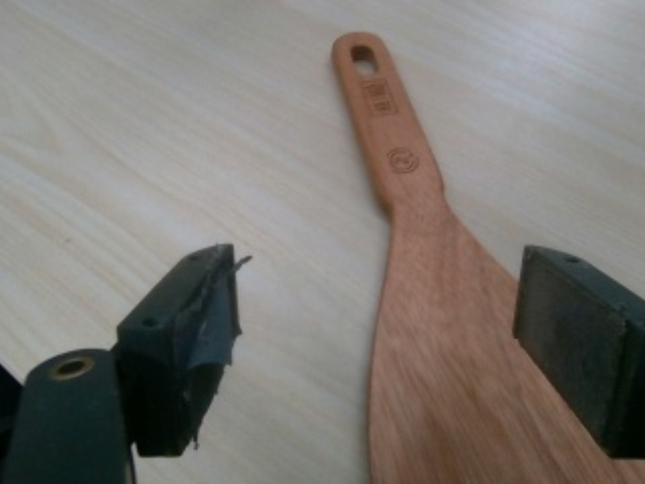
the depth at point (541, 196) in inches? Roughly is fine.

roughly 6 in

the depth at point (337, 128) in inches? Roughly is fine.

roughly 7 in

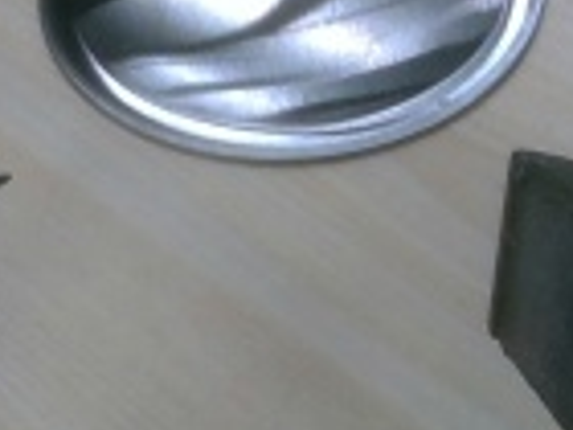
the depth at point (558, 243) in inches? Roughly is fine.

roughly 4 in

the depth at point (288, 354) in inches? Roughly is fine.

roughly 8 in

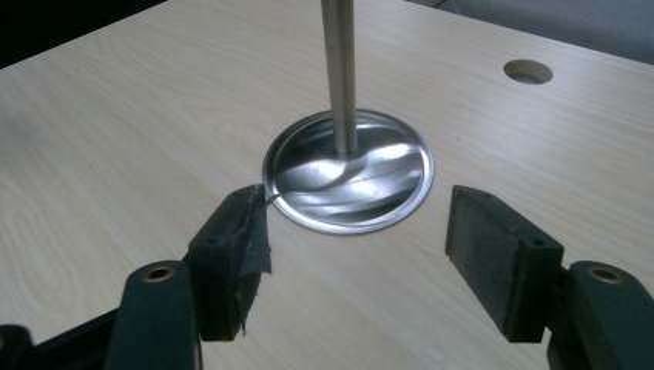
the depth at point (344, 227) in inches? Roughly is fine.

roughly 10 in

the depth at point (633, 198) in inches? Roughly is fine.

roughly 10 in

